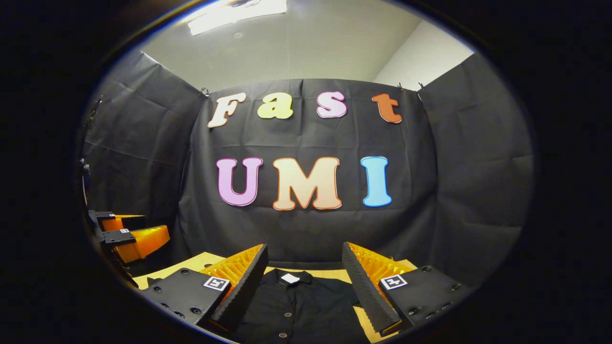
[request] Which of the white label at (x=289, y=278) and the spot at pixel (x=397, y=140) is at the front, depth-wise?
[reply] The white label at (x=289, y=278).
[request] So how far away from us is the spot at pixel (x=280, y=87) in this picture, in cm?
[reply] Around 91.6 centimeters.
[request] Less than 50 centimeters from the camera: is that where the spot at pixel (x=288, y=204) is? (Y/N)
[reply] N.
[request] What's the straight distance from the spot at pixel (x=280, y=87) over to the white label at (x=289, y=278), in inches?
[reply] Around 51.5 inches.
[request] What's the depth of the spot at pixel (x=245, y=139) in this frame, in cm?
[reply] Around 87.0 centimeters.
